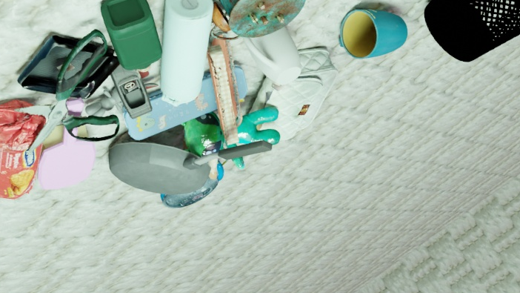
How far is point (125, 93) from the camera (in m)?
1.01
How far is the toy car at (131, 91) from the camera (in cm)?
99.5
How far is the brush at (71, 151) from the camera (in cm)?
104.1
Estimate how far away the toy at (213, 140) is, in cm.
117.1
